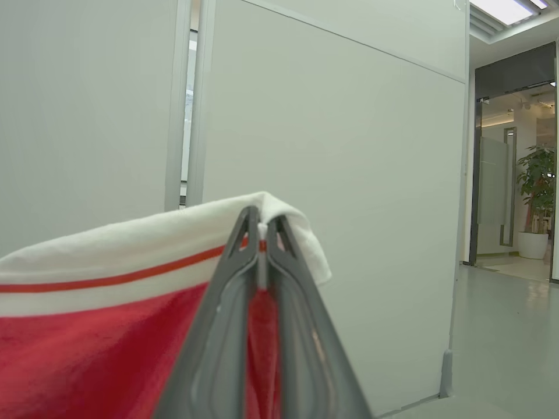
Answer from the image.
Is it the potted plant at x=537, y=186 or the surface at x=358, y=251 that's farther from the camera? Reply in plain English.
Measured from the camera, the farther of the potted plant at x=537, y=186 and the surface at x=358, y=251 is the potted plant at x=537, y=186.
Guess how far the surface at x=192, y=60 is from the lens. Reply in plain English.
The surface at x=192, y=60 has a depth from the camera of 2.0 ft.
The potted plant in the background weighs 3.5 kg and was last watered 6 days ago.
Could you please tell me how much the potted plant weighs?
3.5 kg
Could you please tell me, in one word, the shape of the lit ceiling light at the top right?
Rectangular
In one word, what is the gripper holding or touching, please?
Fabric
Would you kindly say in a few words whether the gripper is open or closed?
Closed, or nearly so
